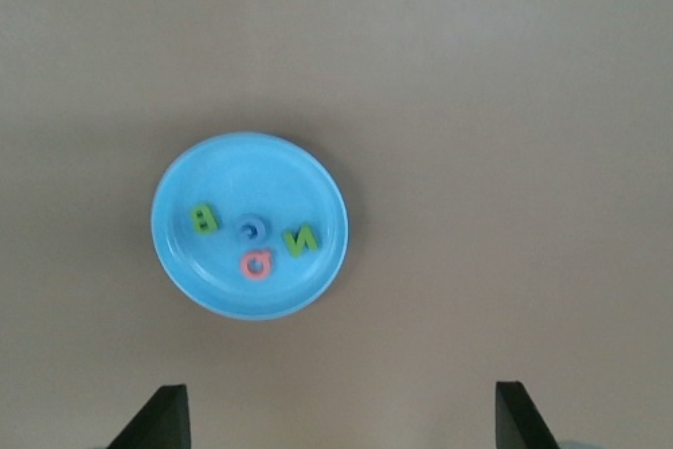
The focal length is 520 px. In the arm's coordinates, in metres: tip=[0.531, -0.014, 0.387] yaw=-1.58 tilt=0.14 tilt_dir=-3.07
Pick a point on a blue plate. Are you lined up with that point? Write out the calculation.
Blue plate: pixel (249, 214)
Going straight down, the gripper lands at: (357, 166)
Offset right in the picture ≈ -0.115 m
Offset up in the picture ≈ -0.048 m
Picture right, in the arm's axes = (cos(yaw), sin(yaw)) = (cos(-1.58), sin(-1.58)) = (-0.009, -1.000)
Picture up, in the arm's axes = (-sin(yaw), cos(yaw)) = (1.000, -0.009)
Move = offset right * picture right + offset up * picture up = -0.115 * (-0.009, -1.000) + (-0.048) * (1.000, -0.009) = (-0.047, 0.115) m
Goal = tip + move = (0.531, -0.014) + (-0.047, 0.115) = (0.484, 0.101) m
Distance to move = sqrt((-0.047)^2 + 0.115^2) = 0.124 m
Lined up (within 0.02 m)? 0.124 >= 0.02, so no
